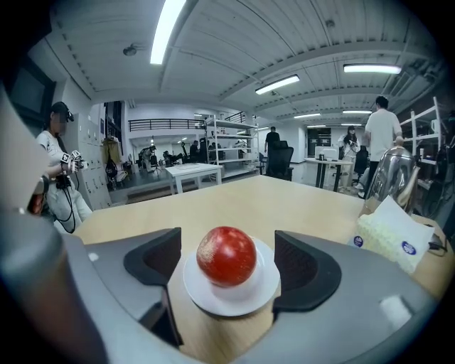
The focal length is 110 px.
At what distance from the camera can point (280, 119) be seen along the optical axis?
16.109ft

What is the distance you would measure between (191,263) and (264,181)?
0.55 metres

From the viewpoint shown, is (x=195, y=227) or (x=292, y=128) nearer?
(x=195, y=227)

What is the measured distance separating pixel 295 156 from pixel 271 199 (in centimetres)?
613.0

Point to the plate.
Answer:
(213, 298)

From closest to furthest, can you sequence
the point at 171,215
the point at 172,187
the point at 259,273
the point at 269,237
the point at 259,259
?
1. the point at 259,273
2. the point at 259,259
3. the point at 269,237
4. the point at 171,215
5. the point at 172,187

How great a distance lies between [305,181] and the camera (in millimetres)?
2632

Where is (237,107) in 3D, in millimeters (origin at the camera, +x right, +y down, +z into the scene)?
(374, -2790, 3759)

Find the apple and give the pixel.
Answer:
[225, 255]

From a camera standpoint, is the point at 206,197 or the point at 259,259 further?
the point at 206,197

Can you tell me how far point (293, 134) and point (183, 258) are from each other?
647.8 cm

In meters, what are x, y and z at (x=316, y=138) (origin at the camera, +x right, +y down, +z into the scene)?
(4.685, -2.098, 4.510)

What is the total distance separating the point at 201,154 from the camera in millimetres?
3794

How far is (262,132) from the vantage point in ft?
17.64

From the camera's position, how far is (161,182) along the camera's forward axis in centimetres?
267.7

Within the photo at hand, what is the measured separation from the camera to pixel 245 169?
405.4 centimetres

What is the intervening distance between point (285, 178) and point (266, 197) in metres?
1.62

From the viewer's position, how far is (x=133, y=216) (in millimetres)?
303

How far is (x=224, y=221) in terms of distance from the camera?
283 mm
